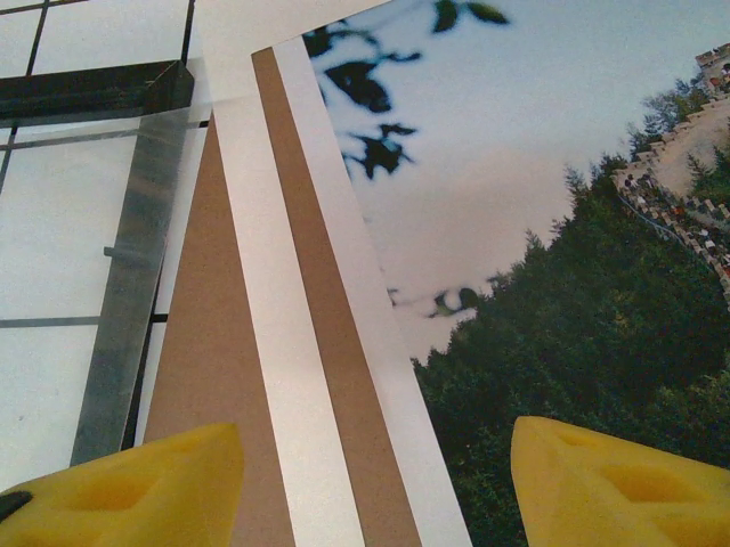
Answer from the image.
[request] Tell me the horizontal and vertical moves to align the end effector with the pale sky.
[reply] right: 7.0 cm and up: 5.6 cm
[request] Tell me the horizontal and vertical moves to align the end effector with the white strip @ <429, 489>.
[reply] right: 2.1 cm and down: 6.7 cm
